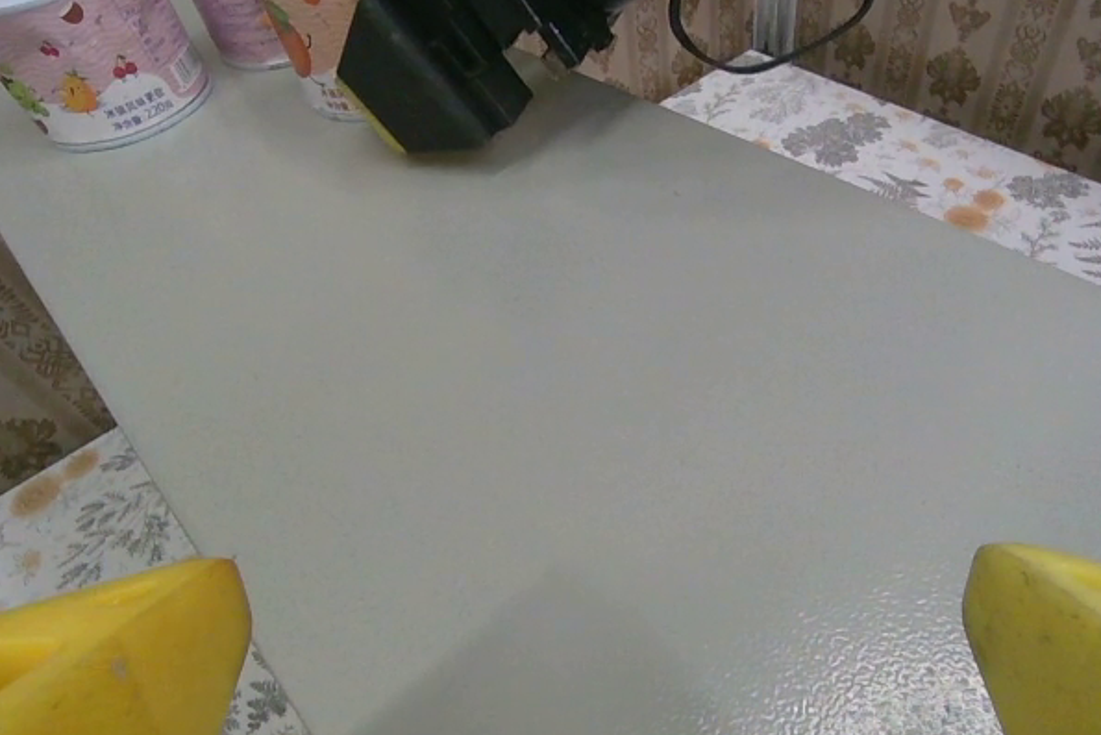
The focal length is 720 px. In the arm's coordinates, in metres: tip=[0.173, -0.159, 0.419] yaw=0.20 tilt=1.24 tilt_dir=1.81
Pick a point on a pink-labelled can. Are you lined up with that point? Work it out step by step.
Pink-labelled can: pixel (93, 52)
Spot straight below the gripper: (638, 720)
Error right in the image ≈ -0.201 m
Error up in the image ≈ 0.233 m
Image right, in the arm's axes = (cos(yaw), sin(yaw)) = (cos(0.20), sin(0.20)) = (0.980, 0.199)
Image up, in the arm's axes = (-sin(yaw), cos(yaw)) = (-0.199, 0.980)
Move = error right * image right + error up * image up = -0.201 * (0.980, 0.199) + 0.233 * (-0.199, 0.980) = (-0.243, 0.188) m
New position = tip + move = (0.173, -0.159) + (-0.243, 0.188) = (-0.070, 0.029) m
Length of the move = sqrt((-0.243)^2 + 0.188^2) = 0.307 m
Lined up (within 0.02 m)? 0.307 >= 0.02, so no
